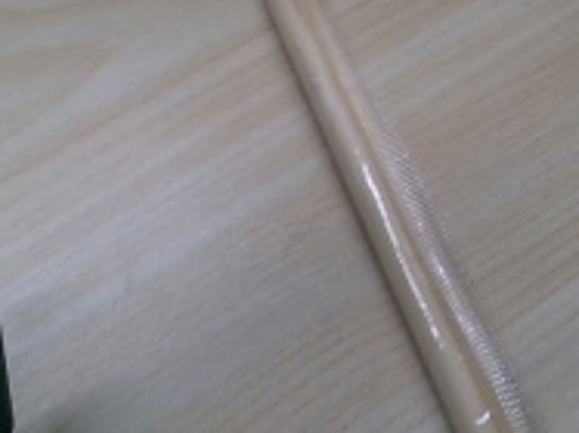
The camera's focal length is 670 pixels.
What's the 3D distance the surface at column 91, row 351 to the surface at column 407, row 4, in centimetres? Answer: 10.6 cm
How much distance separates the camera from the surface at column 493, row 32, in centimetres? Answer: 15.9 cm
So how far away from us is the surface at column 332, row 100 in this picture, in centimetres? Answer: 14.2 cm
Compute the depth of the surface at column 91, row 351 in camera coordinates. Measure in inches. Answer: 4.3 in
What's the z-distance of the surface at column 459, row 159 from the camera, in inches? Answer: 5.5 in
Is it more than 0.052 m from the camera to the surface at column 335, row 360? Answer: yes
